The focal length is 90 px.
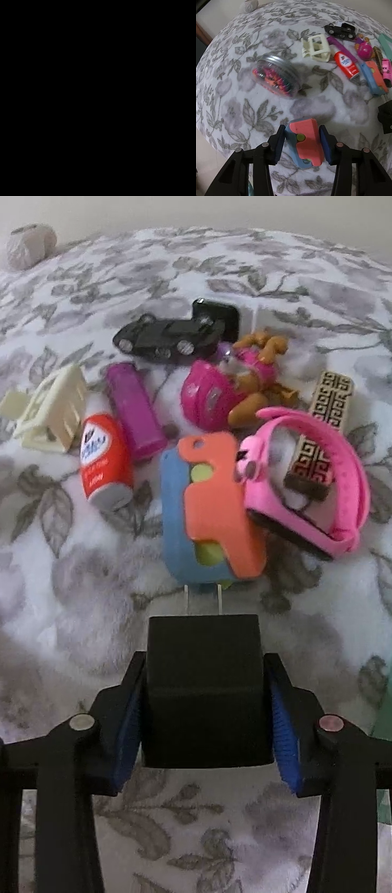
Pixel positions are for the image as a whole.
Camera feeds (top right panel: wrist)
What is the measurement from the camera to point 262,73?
9.5 cm

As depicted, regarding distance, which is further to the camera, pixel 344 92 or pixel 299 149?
pixel 344 92

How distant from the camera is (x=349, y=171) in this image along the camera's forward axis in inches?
1.48

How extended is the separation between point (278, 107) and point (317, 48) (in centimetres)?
12.7

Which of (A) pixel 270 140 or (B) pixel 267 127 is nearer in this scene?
(A) pixel 270 140

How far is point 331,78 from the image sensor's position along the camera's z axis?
146 millimetres

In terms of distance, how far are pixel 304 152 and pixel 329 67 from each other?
14.1 cm

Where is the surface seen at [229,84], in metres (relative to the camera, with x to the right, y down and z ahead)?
(-0.147, -0.033, 0.174)

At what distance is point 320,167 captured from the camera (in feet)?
0.37

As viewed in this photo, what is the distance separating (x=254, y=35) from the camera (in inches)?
8.13

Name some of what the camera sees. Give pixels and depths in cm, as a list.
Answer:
- coral-blue toy (305, 141): 9.6 cm

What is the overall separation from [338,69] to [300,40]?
105 millimetres

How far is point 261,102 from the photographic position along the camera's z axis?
0.497ft

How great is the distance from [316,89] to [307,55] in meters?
0.07

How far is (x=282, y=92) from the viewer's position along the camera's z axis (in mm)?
110

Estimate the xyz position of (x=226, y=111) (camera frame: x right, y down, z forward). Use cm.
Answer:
(-14.4, 2.6, 15.9)

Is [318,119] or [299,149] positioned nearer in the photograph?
[299,149]

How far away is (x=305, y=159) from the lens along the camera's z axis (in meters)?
0.10
